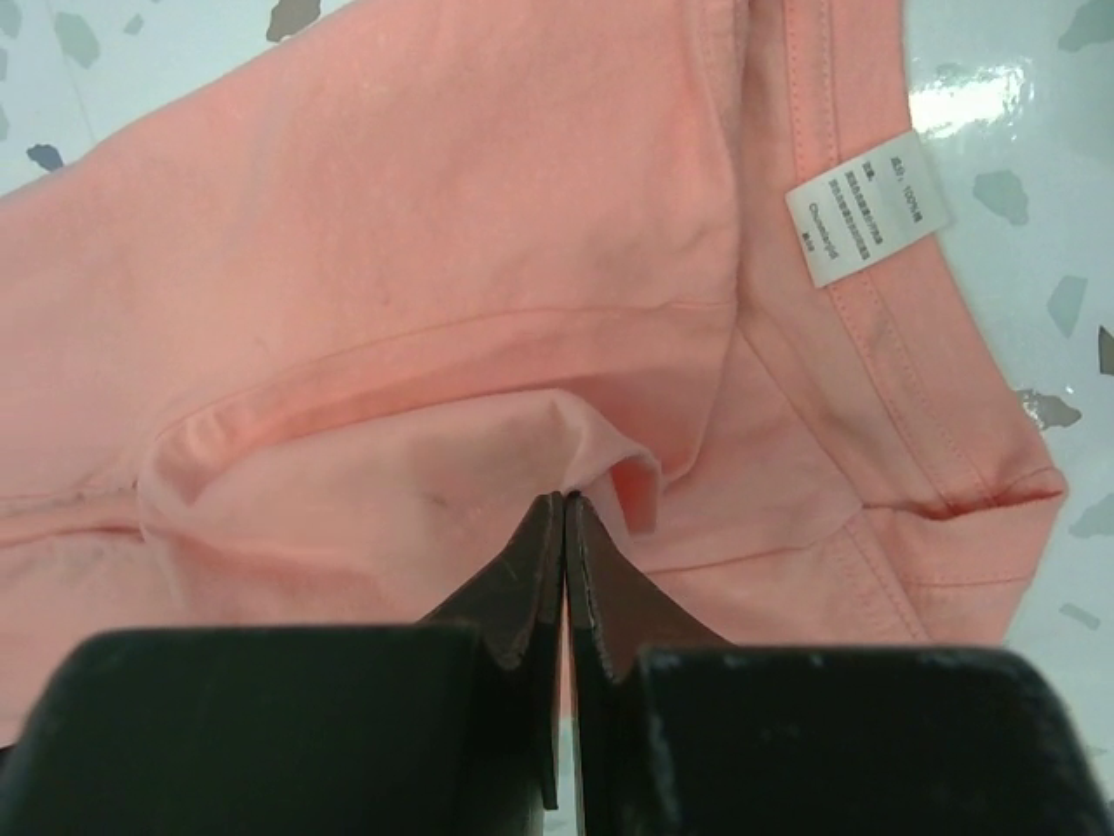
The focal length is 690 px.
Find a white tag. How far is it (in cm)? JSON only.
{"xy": [876, 204], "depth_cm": 16.6}
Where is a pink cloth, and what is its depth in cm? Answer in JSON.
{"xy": [458, 260], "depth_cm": 20.1}
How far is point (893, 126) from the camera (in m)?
0.17
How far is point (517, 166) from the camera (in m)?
0.19
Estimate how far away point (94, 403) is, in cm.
24.7
